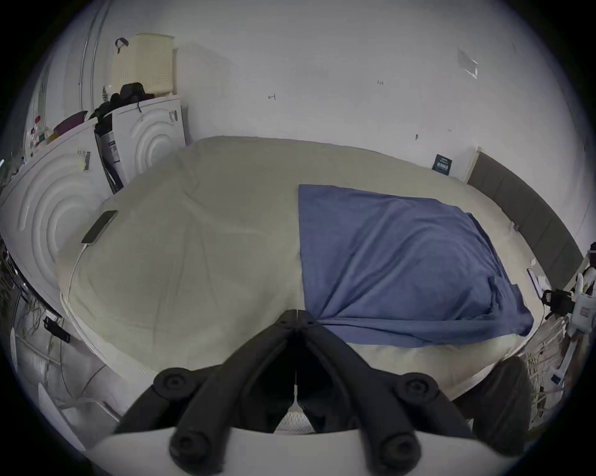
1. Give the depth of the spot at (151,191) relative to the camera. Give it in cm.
41.4
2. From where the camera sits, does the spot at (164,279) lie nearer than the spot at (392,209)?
Yes
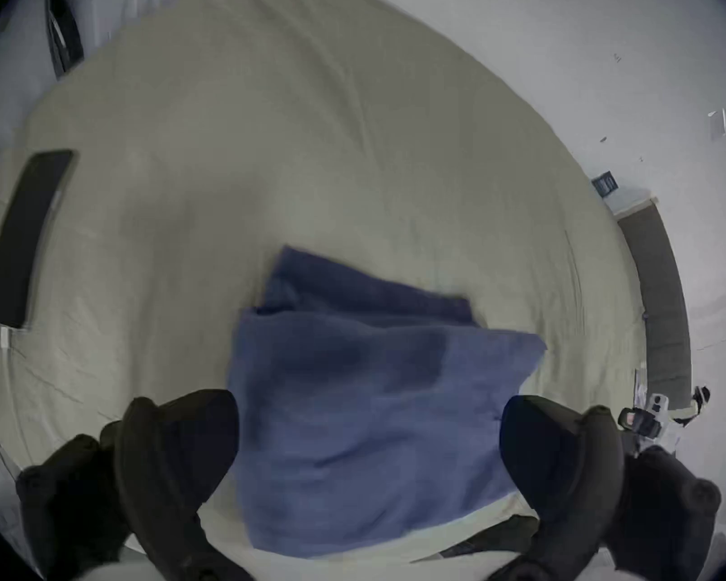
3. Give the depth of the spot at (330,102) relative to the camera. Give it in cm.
22.4
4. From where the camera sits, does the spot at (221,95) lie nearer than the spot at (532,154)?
Yes
